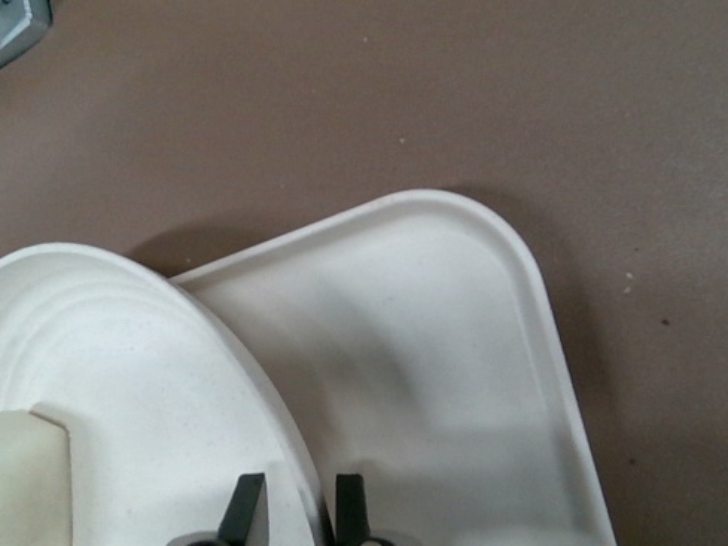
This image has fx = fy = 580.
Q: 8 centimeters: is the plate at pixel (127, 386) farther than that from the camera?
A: Yes.
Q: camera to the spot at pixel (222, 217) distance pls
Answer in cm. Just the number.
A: 20.0
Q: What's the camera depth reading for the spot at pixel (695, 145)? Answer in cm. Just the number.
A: 14.0
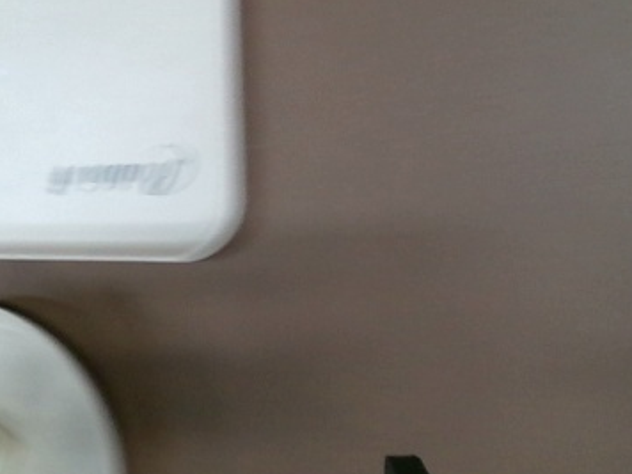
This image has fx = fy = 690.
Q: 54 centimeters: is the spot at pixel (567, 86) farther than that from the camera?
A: No.
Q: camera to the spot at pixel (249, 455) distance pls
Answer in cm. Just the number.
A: 37.0
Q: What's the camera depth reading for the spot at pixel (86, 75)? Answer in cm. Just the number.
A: 36.4
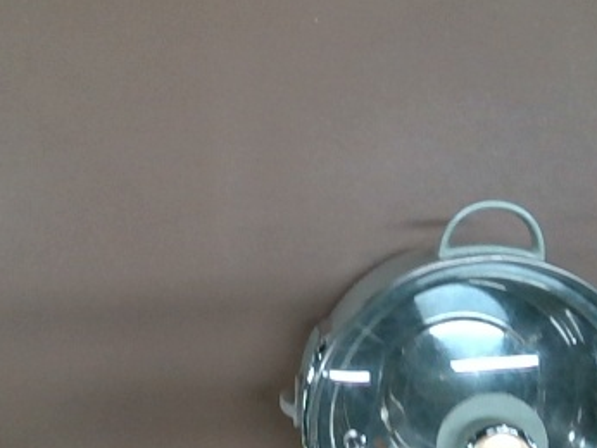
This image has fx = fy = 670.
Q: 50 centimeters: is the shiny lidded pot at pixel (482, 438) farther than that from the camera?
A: No.
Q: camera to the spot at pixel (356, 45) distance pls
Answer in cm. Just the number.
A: 57.2
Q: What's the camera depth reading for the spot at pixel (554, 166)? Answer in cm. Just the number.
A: 55.7
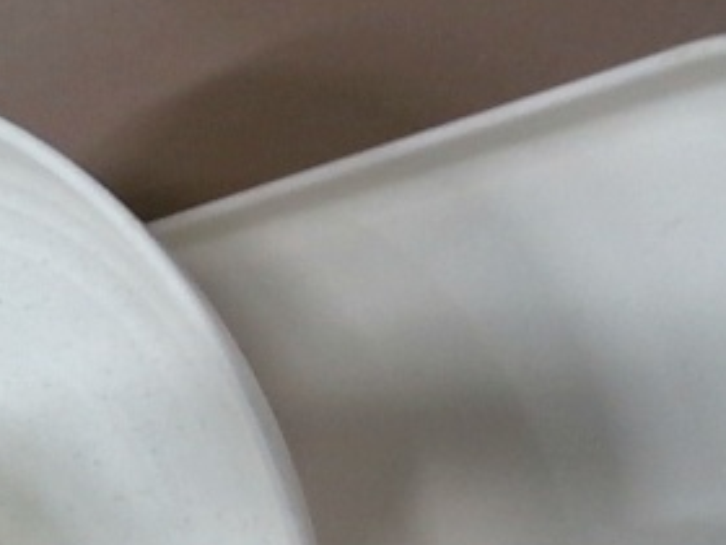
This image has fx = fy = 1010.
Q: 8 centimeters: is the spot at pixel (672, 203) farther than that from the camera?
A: Yes.
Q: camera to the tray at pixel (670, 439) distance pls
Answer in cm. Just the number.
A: 17.2
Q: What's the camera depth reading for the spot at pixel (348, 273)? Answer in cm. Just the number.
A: 20.6
